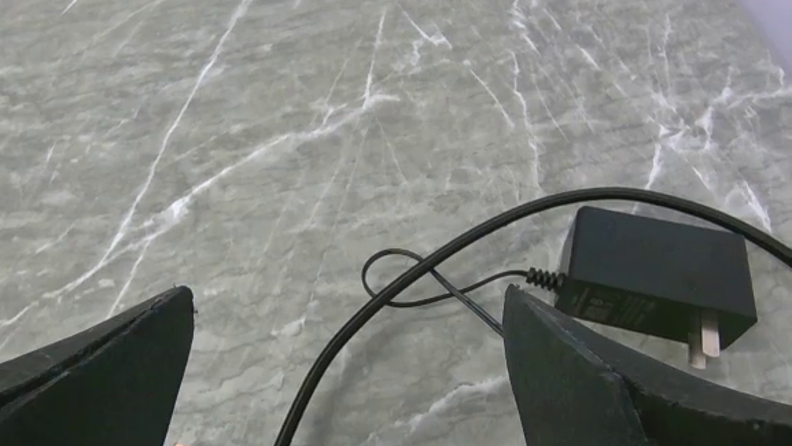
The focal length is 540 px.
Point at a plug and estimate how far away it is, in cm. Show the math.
Location: (649, 276)
Edge pixels: (650, 334), (670, 223)
Apparent size = sqrt((670 - 650)**2 + (334 - 223)**2) = 113 px
Real size ~ 5.0 cm
Depth = focal length * real size / apparent size = 540 * 5.0 / 113 = 23.9 cm
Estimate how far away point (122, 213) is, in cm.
30.8
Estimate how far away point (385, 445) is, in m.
0.23
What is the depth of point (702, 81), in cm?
32.7
